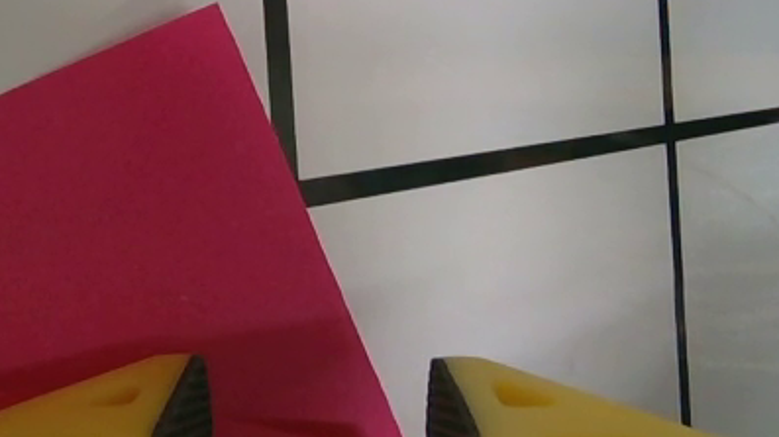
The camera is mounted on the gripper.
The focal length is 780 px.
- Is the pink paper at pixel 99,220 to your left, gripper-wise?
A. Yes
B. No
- A
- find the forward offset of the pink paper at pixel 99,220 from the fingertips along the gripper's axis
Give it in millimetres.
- 6 millimetres
